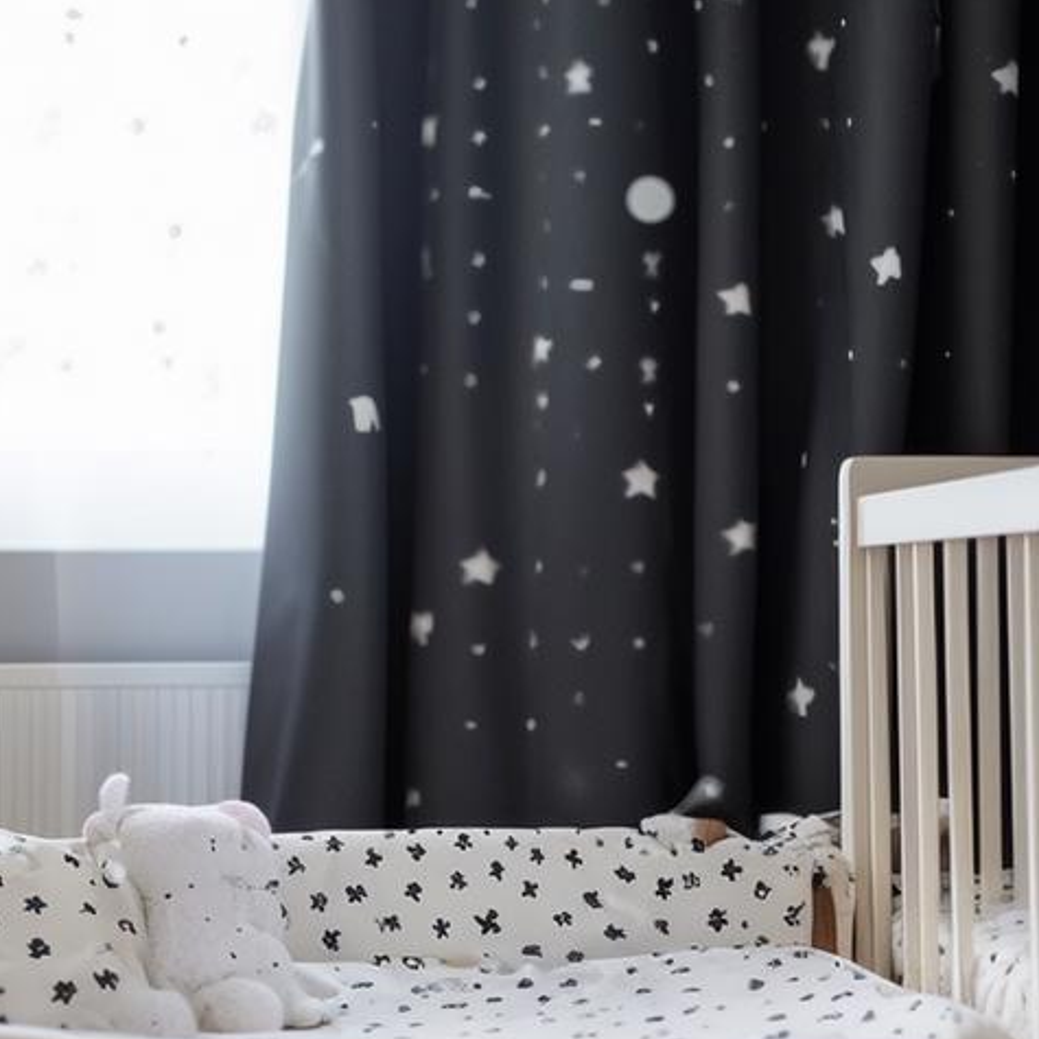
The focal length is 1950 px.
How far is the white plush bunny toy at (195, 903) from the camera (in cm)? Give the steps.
Edge pixels: (125, 774), (248, 1034)
True span ≈ 29.5 cm
Apparent span = sqrt((248 - 125)^2 + (1034 - 774)^2) = 288 px
Depth = focal length * true span / apparent span = 1950 * 29.5 / 288 = 199.7 cm
